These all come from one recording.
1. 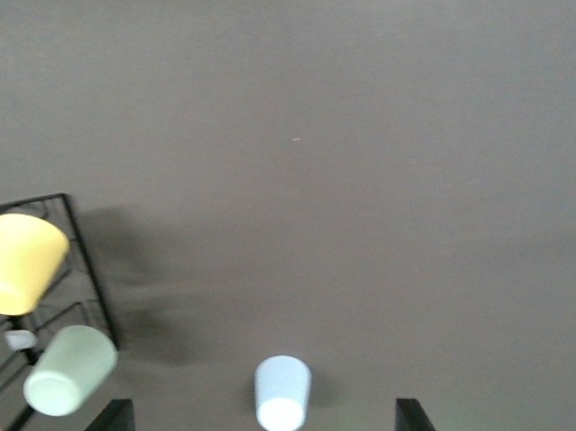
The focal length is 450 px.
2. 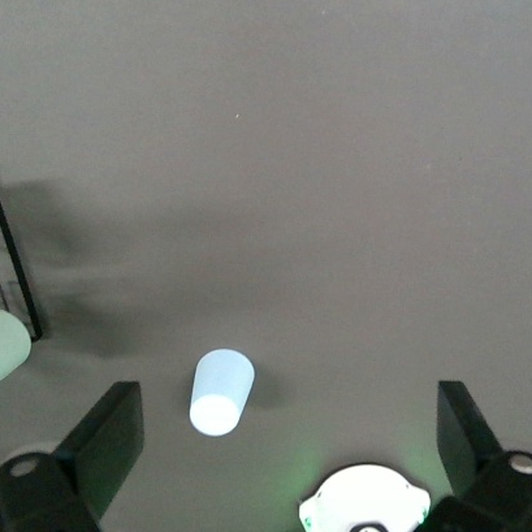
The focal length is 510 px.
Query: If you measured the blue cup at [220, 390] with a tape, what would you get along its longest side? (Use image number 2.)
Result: 10.4cm, roughly.
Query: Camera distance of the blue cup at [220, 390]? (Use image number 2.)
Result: Its depth is about 58.1cm.
